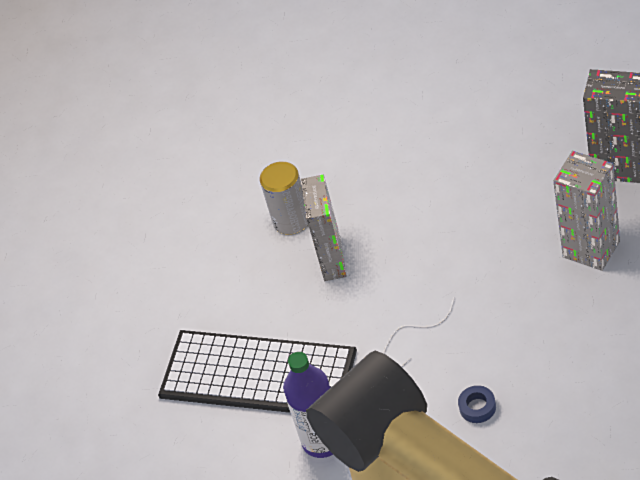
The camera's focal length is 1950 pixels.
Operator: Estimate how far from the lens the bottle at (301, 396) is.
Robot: 2.90 m
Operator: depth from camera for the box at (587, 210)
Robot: 3.04 m
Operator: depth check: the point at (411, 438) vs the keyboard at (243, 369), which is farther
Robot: the keyboard at (243, 369)
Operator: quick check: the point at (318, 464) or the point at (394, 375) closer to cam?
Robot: the point at (394, 375)
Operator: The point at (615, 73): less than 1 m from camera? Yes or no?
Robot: no
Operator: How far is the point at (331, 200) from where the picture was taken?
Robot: 3.34 m
